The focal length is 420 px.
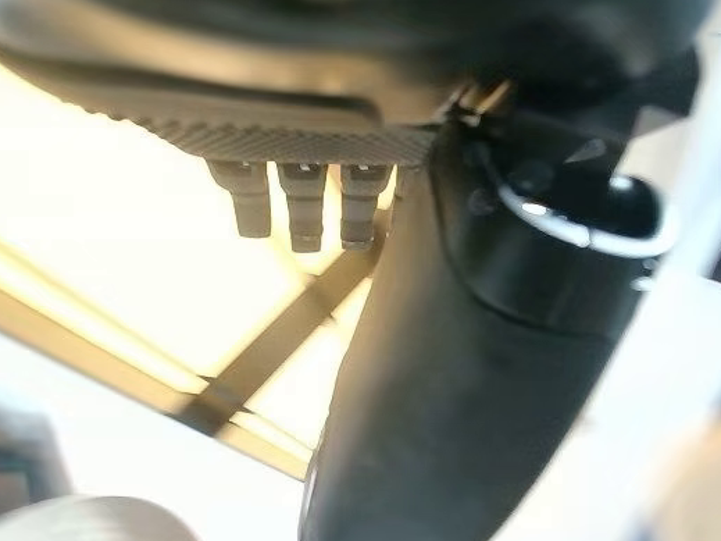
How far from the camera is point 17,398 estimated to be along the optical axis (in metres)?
0.316

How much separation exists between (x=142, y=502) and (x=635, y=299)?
1.057 feet

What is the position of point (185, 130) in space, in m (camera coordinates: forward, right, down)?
(0.067, -0.028, -0.022)

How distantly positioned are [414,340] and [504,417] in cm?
1.8

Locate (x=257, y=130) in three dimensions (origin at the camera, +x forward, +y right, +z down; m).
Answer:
(0.067, -0.016, -0.022)

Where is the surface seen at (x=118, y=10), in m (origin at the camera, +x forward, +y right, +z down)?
(0.046, -0.026, -0.028)

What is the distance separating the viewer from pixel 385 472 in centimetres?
7.3

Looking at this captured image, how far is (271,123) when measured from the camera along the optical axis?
64 mm

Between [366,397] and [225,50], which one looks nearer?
[225,50]

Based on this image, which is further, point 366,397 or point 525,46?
point 366,397

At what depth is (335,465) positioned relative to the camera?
0.081m

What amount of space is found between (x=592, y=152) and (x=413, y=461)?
54 millimetres

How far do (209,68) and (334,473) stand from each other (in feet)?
0.237

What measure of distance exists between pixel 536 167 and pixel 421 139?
0.021 metres

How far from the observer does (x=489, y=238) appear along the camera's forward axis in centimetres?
5.2

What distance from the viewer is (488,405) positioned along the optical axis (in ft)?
0.203

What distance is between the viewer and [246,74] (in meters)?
0.053

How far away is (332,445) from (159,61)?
0.228 ft

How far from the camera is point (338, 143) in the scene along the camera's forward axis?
7.4cm

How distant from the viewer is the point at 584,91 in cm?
5.3
